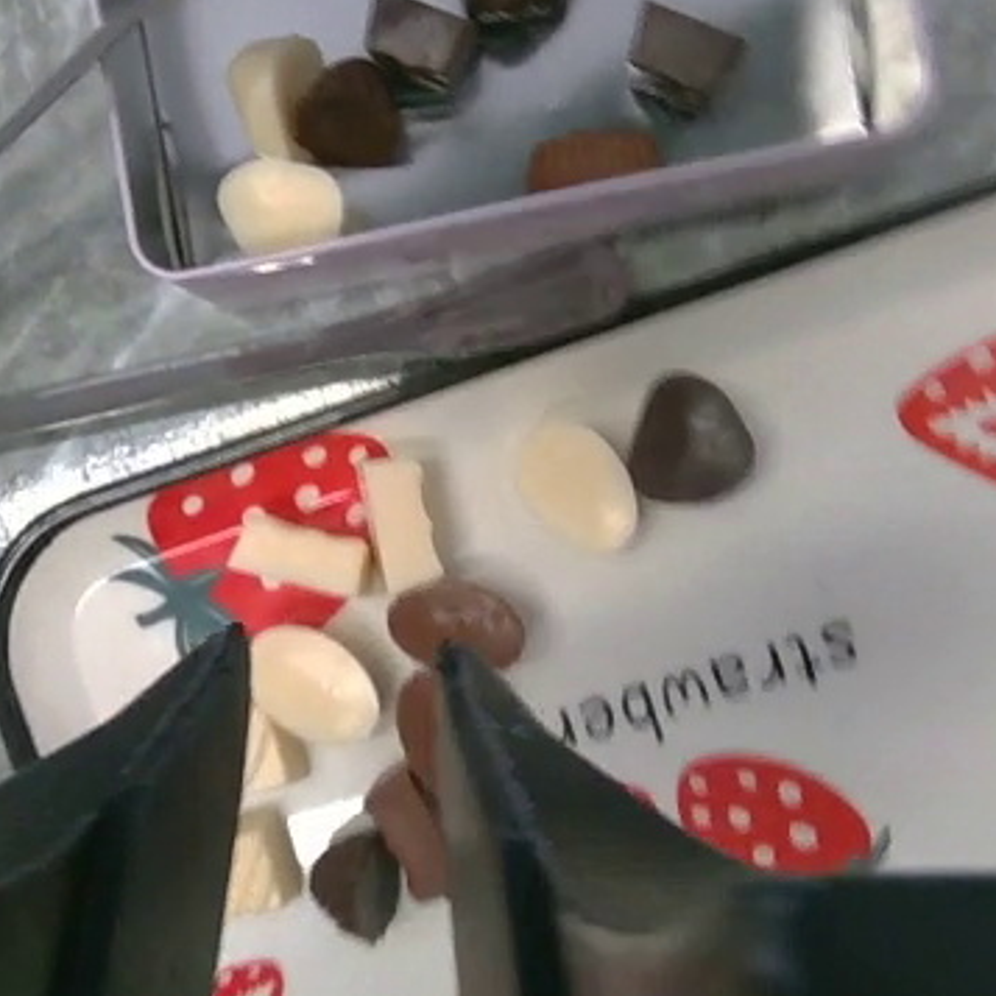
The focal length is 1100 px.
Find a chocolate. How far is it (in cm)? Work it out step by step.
Position in the image: (682, 57)
Edge pixels: (661, 110), (698, 19)
Size in pixels = √((698 - 661)² + (110 - 19)²) = 98 px
Actual size ≈ 2.4 cm
Depth = focal length · actual size / size in pixels = 1100 · 2.4 / 98 = 26.9 cm
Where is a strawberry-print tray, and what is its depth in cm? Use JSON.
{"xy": [966, 637], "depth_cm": 28.9}
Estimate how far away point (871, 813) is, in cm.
29.5
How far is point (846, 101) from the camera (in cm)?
29.0
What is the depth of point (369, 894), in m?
0.29
